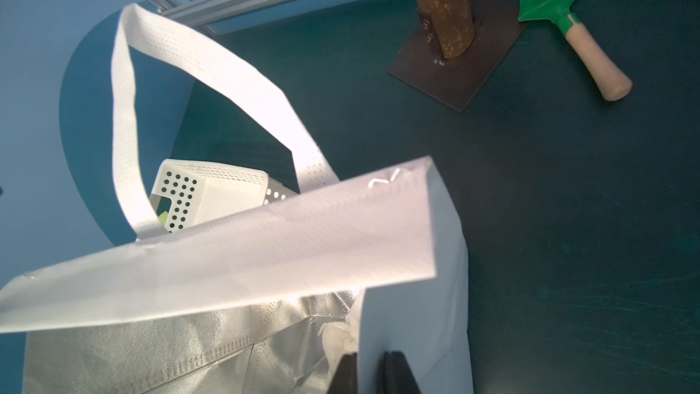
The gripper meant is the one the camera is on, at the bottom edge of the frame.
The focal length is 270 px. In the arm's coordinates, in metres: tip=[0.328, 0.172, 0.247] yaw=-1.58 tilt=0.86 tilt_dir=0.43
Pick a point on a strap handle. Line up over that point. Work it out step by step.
Strap handle: pixel (158, 35)
Where the gripper would land: (376, 375)
Offset right in the picture ≈ -0.103 m
Offset up in the picture ≈ 0.147 m
Picture right, in the arm's axes = (cos(yaw), sin(yaw)) = (cos(-1.58), sin(-1.58)) = (-0.009, -1.000)
Picture up, in the arm's axes = (-sin(yaw), cos(yaw)) = (1.000, -0.009)
Move = offset right * picture right + offset up * picture up = -0.103 * (-0.009, -1.000) + 0.147 * (1.000, -0.009) = (0.148, 0.102) m
New position = tip + move = (0.328, 0.172) + (0.148, 0.102) = (0.476, 0.274) m
Length of the move = sqrt(0.148^2 + 0.102^2) = 0.180 m
Lined up already (within 0.02 m)? 0.180 >= 0.02, so no
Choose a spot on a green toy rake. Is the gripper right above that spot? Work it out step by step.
Green toy rake: pixel (548, 7)
Where the gripper would land: (376, 375)
Offset right in the picture ≈ 0.131 m
Offset up in the picture ≈ 0.340 m
Picture right, in the arm's axes = (cos(yaw), sin(yaw)) = (cos(-1.58), sin(-1.58)) = (-0.009, -1.000)
Picture up, in the arm's axes = (-sin(yaw), cos(yaw)) = (1.000, -0.009)
Move = offset right * picture right + offset up * picture up = 0.131 * (-0.009, -1.000) + 0.340 * (1.000, -0.009) = (0.339, -0.134) m
New position = tip + move = (0.328, 0.172) + (0.339, -0.134) = (0.667, 0.038) m
Length of the move = sqrt(0.339^2 + (-0.134)^2) = 0.365 m
Lined up (within 0.02 m)? 0.365 >= 0.02, so no
